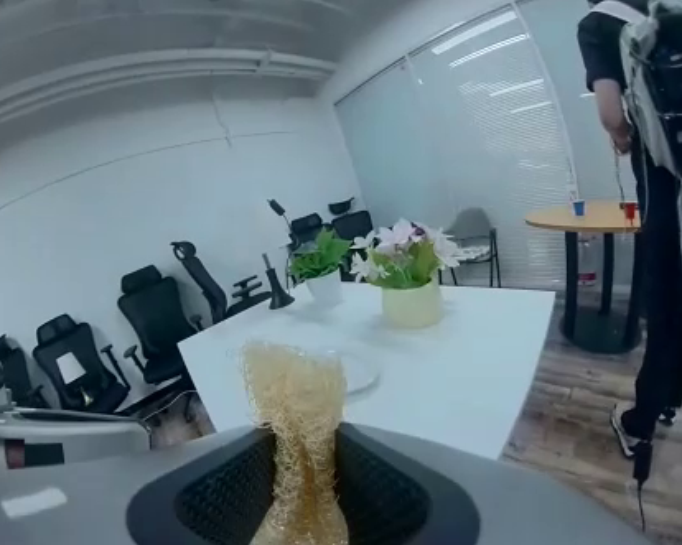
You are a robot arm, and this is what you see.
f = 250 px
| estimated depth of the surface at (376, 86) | 2373 mm |
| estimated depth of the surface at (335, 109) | 2868 mm |
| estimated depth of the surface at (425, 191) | 2438 mm |
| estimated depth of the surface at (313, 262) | 672 mm |
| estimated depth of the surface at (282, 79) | 2616 mm |
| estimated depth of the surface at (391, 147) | 2551 mm |
